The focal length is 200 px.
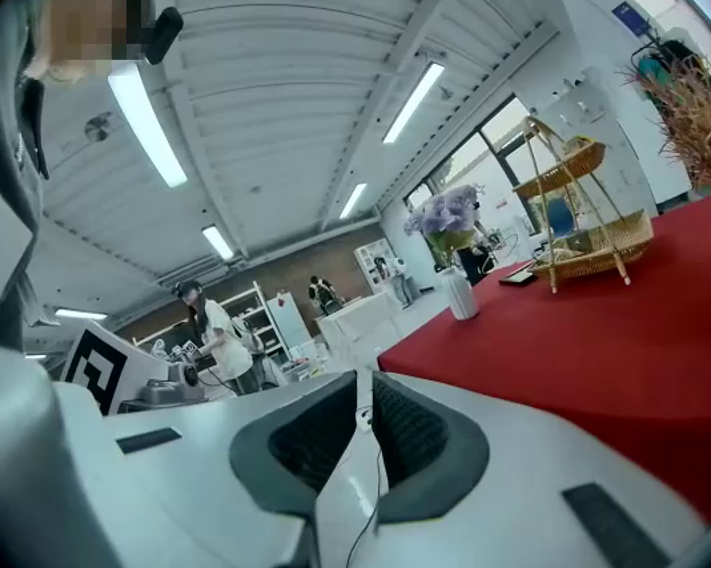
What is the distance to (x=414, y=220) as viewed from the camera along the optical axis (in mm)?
394

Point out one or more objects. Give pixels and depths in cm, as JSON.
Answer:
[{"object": "flowers", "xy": [444, 212], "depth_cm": 35.8}, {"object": "vase", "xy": [465, 297], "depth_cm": 42.5}]

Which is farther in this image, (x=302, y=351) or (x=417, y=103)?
(x=302, y=351)

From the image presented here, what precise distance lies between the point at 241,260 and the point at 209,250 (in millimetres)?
719

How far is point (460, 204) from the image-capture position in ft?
1.109

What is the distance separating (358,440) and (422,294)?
4144mm

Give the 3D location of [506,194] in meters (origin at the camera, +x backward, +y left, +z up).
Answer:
(-2.752, -2.577, 1.519)

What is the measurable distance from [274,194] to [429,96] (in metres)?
2.756

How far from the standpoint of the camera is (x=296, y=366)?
292.8 centimetres

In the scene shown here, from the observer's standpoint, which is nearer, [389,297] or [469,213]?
[469,213]

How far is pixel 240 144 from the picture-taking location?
1760mm

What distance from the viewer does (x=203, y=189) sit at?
2057 millimetres

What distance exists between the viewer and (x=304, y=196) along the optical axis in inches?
134.41

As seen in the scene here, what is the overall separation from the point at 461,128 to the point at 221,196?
400.6 centimetres

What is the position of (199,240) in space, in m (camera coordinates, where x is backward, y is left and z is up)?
(-2.997, 2.742, 0.746)

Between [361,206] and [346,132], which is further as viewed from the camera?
[361,206]

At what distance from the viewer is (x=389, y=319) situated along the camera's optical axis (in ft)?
6.364

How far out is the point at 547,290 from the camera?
12.12 inches
